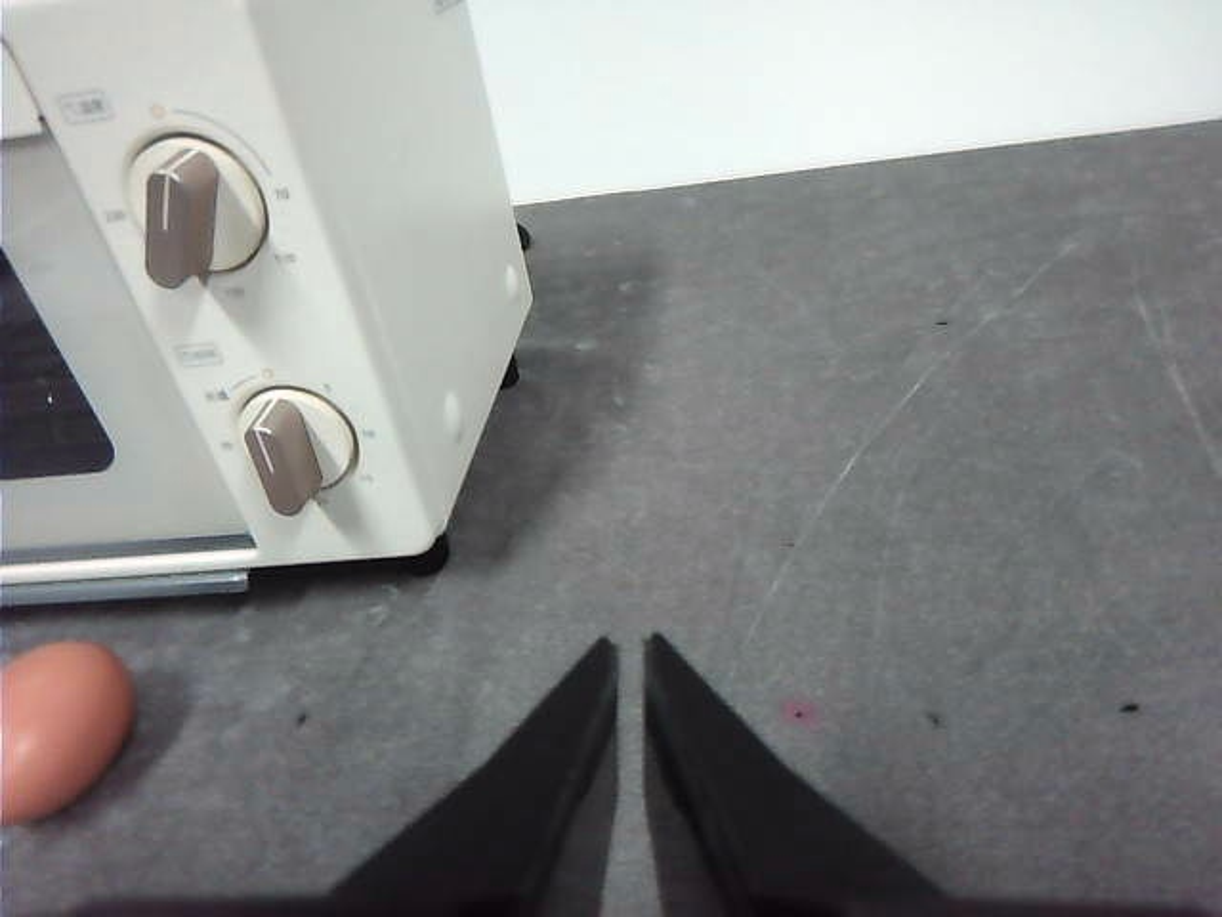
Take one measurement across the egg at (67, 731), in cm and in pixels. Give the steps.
Physical span ≈ 4.9 cm
Edges: (67, 642), (67, 803)
Apparent span = 803 - 642 = 161 px
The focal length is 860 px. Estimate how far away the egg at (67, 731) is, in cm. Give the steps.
Depth = focal length · physical span / apparent span = 860 · 4.9 / 161 = 26.2 cm
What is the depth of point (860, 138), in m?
0.668
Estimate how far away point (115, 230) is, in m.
0.235
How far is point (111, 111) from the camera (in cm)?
21.7
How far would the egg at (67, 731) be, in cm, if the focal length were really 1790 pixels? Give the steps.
Depth = focal length · physical span / apparent span = 1790 · 4.9 / 161 = 54.5 cm
